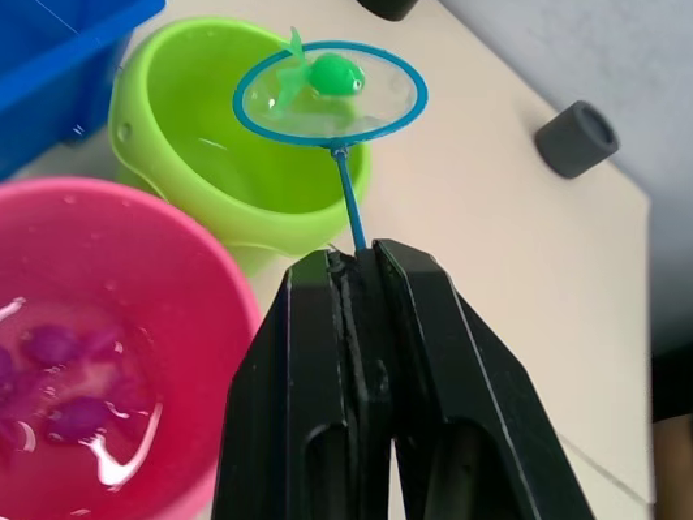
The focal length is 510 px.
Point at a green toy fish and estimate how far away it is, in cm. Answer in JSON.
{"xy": [334, 76], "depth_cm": 19.8}
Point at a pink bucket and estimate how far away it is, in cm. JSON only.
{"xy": [73, 232], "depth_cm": 18.2}
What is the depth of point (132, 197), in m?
0.176
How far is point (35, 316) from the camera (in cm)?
19.9
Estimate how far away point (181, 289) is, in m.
0.196
